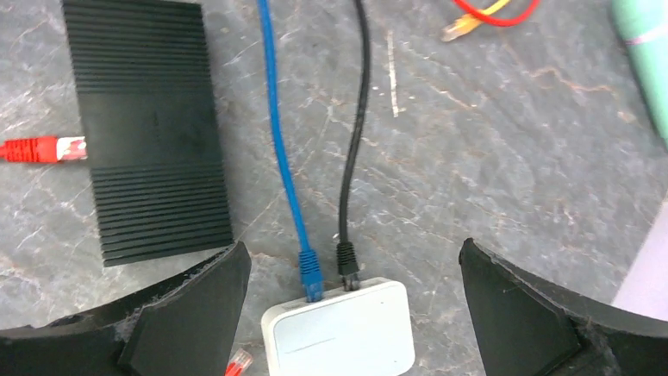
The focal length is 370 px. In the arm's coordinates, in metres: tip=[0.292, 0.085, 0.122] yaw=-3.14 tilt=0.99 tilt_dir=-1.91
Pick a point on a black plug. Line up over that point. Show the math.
Black plug: pixel (346, 257)
Spot straight below the gripper: (276, 236)
Error right in the image: about 0.048 m
Error up in the image: about -0.015 m
Image right, in the arm's axes = (cos(yaw), sin(yaw)) = (cos(-3.14), sin(-3.14)) = (-1.000, -0.002)
Image up, in the arm's axes = (-sin(yaw), cos(yaw)) = (0.002, -1.000)
Move = error right * image right + error up * image up = 0.048 * (-1.000, -0.002) + (-0.015) * (0.002, -1.000) = (-0.048, 0.015) m
Target = tip + move = (0.292, 0.085) + (-0.048, 0.015) = (0.244, 0.100) m
Length of the move = sqrt((-0.048)^2 + 0.015^2) = 0.050 m
Lined up before moving (within 0.02 m)? 0.050 >= 0.02, so no
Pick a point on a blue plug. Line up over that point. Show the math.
Blue plug: pixel (309, 266)
Spot straight below the gripper: (276, 236)
Error right in the image: about 0.020 m
Error up in the image: about -0.020 m
Image right, in the arm's axes = (cos(yaw), sin(yaw)) = (cos(-3.14), sin(-3.14)) = (-1.000, -0.002)
Image up, in the arm's axes = (-sin(yaw), cos(yaw)) = (0.002, -1.000)
Move = error right * image right + error up * image up = 0.020 * (-1.000, -0.002) + (-0.020) * (0.002, -1.000) = (-0.020, 0.020) m
Target = tip + move = (0.292, 0.085) + (-0.020, 0.020) = (0.272, 0.105) m
Length of the move = sqrt((-0.020)^2 + 0.020^2) = 0.028 m
Lined up before moving (within 0.02 m)? 0.028 >= 0.02, so no
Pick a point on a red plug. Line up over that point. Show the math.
Red plug: pixel (43, 149)
Spot straight below the gripper: (276, 236)
Error right in the image: about -0.123 m
Error up in the image: about 0.047 m
Image right, in the arm's axes = (cos(yaw), sin(yaw)) = (cos(-3.14), sin(-3.14)) = (-1.000, -0.002)
Image up, in the arm's axes = (-sin(yaw), cos(yaw)) = (0.002, -1.000)
Move = error right * image right + error up * image up = -0.123 * (-1.000, -0.002) + 0.047 * (0.002, -1.000) = (0.123, -0.047) m
Target = tip + move = (0.292, 0.085) + (0.123, -0.047) = (0.415, 0.038) m
Length of the move = sqrt(0.123^2 + (-0.047)^2) = 0.132 m
Lined up before moving (within 0.02 m)? 0.132 >= 0.02, so no
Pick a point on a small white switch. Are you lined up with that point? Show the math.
Small white switch: pixel (340, 346)
Spot straight below the gripper: (276, 236)
Error right in the image: about 0.039 m
Error up in the image: about -0.074 m
Image right, in the arm's axes = (cos(yaw), sin(yaw)) = (cos(-3.14), sin(-3.14)) = (-1.000, -0.002)
Image up, in the arm's axes = (-sin(yaw), cos(yaw)) = (0.002, -1.000)
Move = error right * image right + error up * image up = 0.039 * (-1.000, -0.002) + (-0.074) * (0.002, -1.000) = (-0.039, 0.074) m
Target = tip + move = (0.292, 0.085) + (-0.039, 0.074) = (0.253, 0.159) m
Length of the move = sqrt((-0.039)^2 + 0.074^2) = 0.084 m
Lined up (within 0.02 m)? 0.084 >= 0.02, so no
